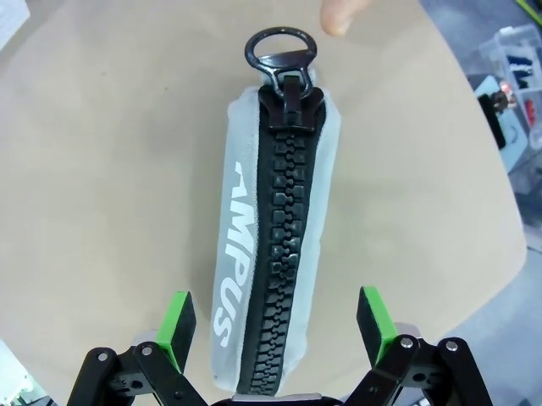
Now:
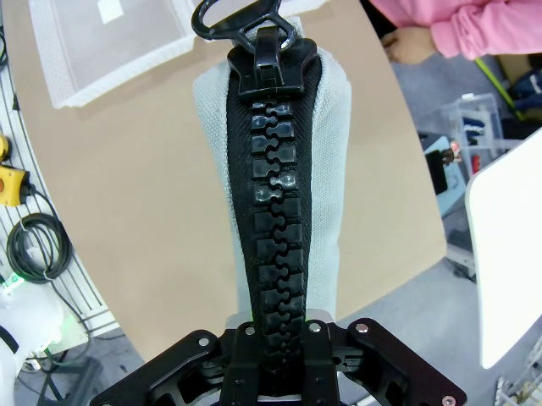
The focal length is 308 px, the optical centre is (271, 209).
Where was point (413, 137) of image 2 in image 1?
[443, 50]
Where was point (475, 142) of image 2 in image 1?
[525, 84]
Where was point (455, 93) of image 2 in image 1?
[491, 29]
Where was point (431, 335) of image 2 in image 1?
[498, 319]
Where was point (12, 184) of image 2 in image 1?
out of view
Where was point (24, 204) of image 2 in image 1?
out of view
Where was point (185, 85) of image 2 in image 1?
[24, 66]
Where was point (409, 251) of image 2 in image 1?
[464, 272]
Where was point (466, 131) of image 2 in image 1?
[513, 72]
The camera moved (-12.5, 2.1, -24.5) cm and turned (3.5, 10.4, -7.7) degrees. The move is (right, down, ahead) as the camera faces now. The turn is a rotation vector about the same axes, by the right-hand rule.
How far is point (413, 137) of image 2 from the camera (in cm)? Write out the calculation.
Match in image 1: (443, 50)
Lens distortion: too large to triangulate
Estimated depth ≈ 48.7 cm
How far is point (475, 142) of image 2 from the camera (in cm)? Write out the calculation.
Match in image 1: (525, 84)
Lens distortion: too large to triangulate
Estimated depth ≈ 145.7 cm
